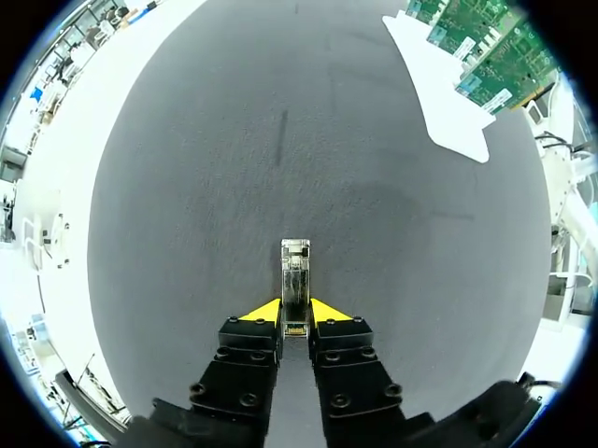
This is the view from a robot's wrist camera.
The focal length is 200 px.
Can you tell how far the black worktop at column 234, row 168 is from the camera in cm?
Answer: Around 11.0 centimetres.
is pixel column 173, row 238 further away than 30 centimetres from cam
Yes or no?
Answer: No
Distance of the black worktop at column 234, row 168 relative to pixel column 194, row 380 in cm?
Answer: Somewhere around 15.4 centimetres.
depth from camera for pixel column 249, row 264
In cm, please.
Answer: Depth: 10.6 centimetres.
